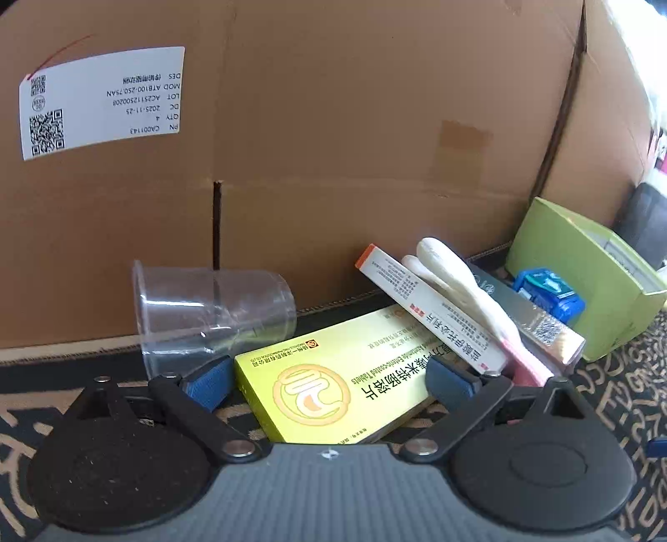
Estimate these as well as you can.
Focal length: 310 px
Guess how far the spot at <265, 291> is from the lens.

15.9 cm.

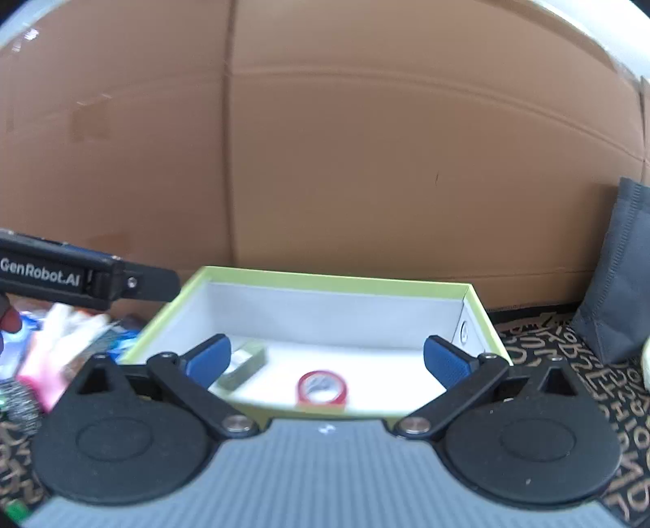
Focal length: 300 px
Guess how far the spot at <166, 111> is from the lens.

25.5 cm.

